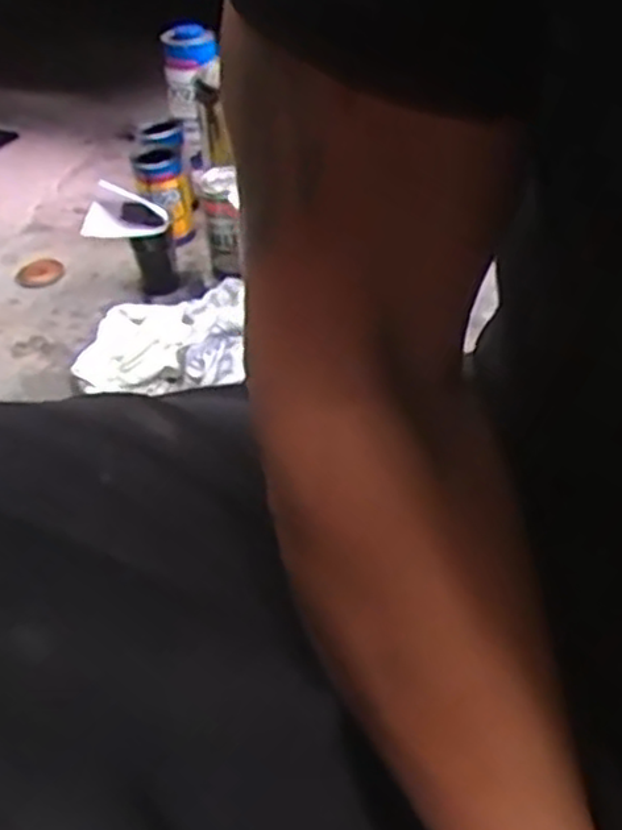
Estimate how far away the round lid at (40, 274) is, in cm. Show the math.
Edge pixels: (14, 279), (65, 268)
Actual span ~ 7.4 cm
Span in pixels = sqrt((65 - 14)**2 + (279 - 268)**2) = 52 px
Focal length ~ 890 px
Depth = focal length * actual span / span in pixels = 890 * 7.4 / 52 = 126.7 cm
